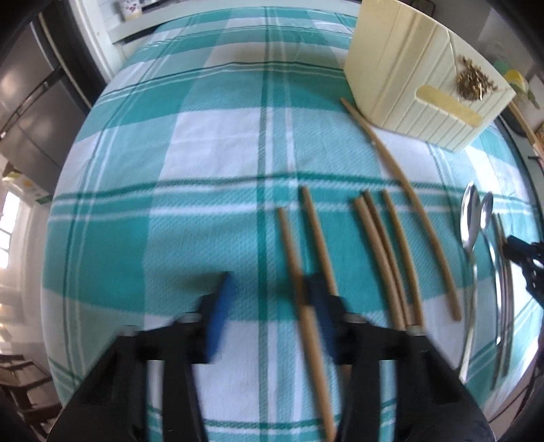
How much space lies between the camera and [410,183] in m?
0.150

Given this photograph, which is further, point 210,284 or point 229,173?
point 229,173

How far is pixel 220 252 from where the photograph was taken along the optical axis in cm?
12.9

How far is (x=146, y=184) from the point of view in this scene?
0.471 feet

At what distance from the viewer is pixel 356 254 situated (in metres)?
0.131

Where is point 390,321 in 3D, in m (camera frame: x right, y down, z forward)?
(0.082, 0.066, 0.116)

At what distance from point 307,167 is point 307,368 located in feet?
0.456

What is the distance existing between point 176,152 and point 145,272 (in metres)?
0.097

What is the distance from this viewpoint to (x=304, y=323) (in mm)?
116

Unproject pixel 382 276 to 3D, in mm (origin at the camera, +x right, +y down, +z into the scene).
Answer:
(76, 35, 126)

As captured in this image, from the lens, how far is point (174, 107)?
17.2 centimetres

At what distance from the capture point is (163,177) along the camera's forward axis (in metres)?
0.146

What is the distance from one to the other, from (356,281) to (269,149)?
11.4cm

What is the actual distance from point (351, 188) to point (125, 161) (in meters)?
0.194

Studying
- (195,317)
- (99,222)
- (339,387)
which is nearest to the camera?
(195,317)

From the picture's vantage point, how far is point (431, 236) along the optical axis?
0.133 m

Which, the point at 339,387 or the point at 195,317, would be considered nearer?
the point at 195,317

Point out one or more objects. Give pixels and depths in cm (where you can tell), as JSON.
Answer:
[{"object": "teal-and-white checked cloth", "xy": [211, 143], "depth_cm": 15.6}, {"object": "spoons", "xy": [469, 224]}, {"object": "grey fridge", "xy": [30, 112]}, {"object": "holder", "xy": [408, 68]}]
